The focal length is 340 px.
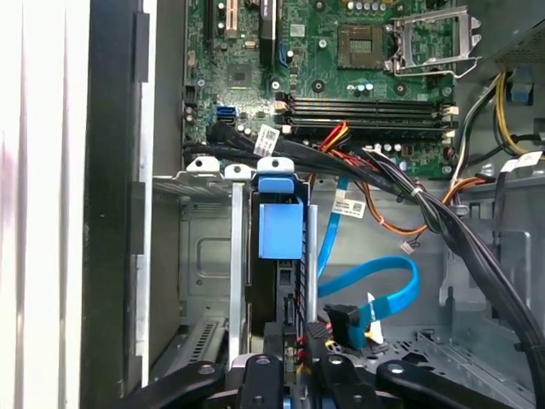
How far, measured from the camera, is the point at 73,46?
14.4cm

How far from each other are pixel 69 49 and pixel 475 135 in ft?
1.083

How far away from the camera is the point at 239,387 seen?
0.100 m

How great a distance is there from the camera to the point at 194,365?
10.5 cm

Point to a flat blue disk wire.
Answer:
(398, 300)

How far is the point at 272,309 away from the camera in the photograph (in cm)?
16.7

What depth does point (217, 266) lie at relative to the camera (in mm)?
314

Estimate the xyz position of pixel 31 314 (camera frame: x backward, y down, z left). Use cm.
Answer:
(-14.3, 4.6, 10.2)

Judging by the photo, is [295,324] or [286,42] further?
[286,42]

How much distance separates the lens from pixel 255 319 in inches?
6.54

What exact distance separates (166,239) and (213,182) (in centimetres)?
9.2

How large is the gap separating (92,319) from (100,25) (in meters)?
0.125

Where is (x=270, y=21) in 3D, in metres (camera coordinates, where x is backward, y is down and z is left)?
(-0.237, -0.132, 0.000)

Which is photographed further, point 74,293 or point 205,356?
point 205,356

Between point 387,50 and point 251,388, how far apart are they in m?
0.312

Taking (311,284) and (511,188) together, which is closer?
(311,284)

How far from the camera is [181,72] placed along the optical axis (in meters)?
0.290

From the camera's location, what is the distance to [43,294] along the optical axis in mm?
143
